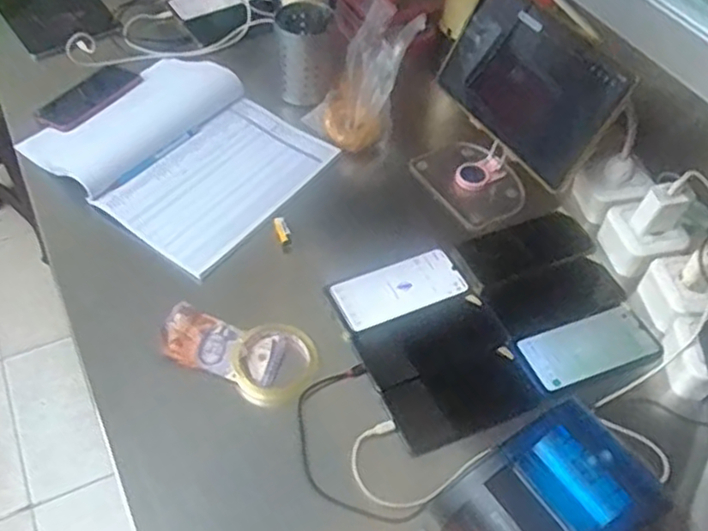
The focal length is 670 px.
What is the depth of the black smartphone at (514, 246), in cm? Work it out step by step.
Edge pixels: (464, 268), (583, 228)
Actual span across the view ≈ 16.3 cm
Span in the image = √((583 − 464)² + (268 − 228)²) = 126 px
Distance = focal length × actual span ÷ span in the image = 670 × 16.3 ÷ 126 = 86.7 cm
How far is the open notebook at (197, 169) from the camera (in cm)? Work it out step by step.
Edge pixels: (17, 144), (338, 152)
Actual span across the view ≈ 46.2 cm
Span in the image = √((338 − 17)² + (152 − 144)²) = 321 px
Distance = focal length × actual span ÷ span in the image = 670 × 46.2 ÷ 321 = 96.4 cm
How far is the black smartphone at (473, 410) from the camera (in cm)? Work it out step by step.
Edge pixels: (395, 425), (526, 373)
Actual span across the view ≈ 15.4 cm
Span in the image = √((526 − 395)² + (425 − 373)²) = 141 px
Distance = focal length × actual span ÷ span in the image = 670 × 15.4 ÷ 141 = 73.2 cm
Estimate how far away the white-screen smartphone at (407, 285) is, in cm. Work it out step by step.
Edge pixels: (338, 311), (457, 269)
Actual span across the view ≈ 15.5 cm
Span in the image = √((457 − 338)² + (311 − 269)²) = 126 px
Distance = focal length × actual span ÷ span in the image = 670 × 15.5 ÷ 126 = 82.4 cm
